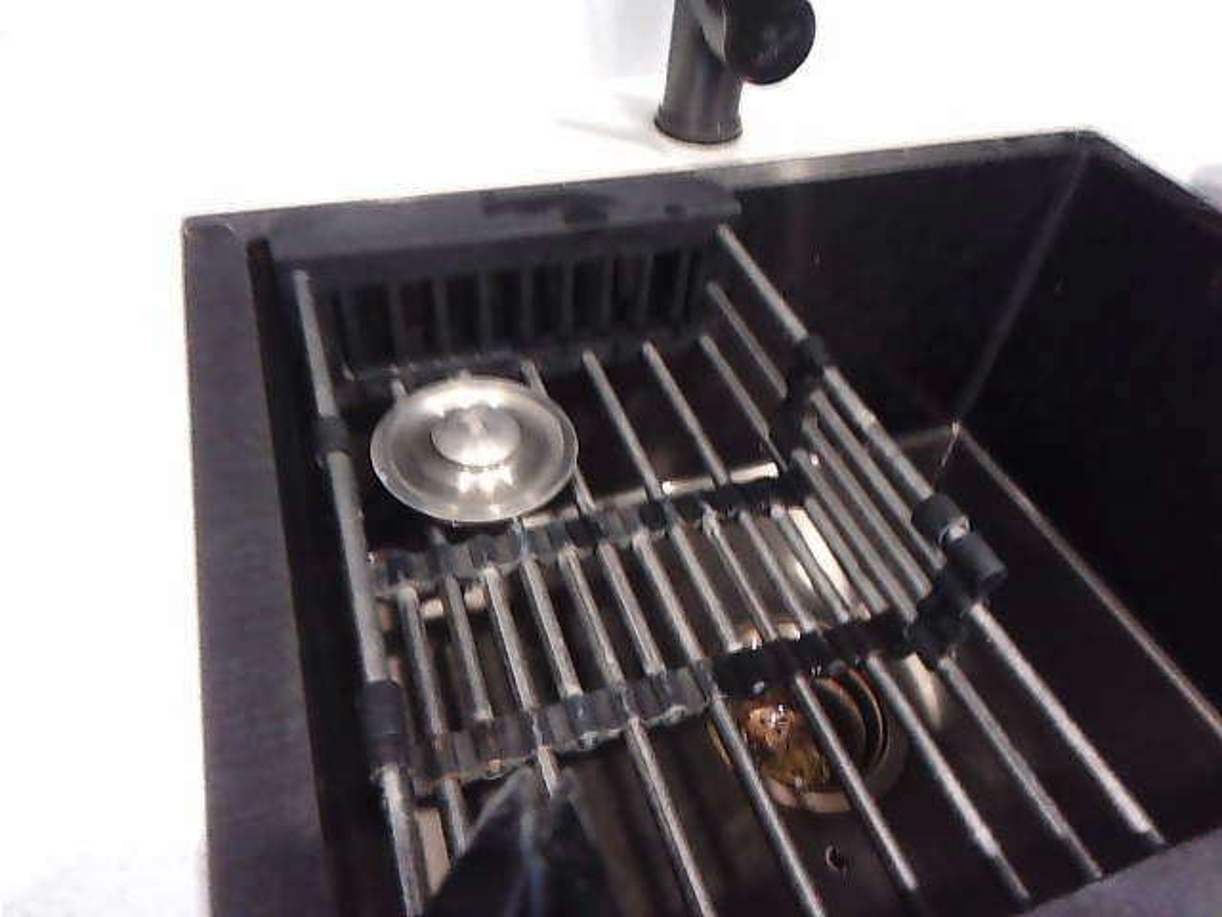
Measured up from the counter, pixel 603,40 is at 1 in.
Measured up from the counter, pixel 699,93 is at 1 in.
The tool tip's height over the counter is 4 in.
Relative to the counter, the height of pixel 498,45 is 1 in.
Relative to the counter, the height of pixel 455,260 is 0 in.
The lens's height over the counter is 8 in.
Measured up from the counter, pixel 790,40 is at 3 in.
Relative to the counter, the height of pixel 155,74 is 1 in.
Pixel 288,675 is 0 in above the counter.
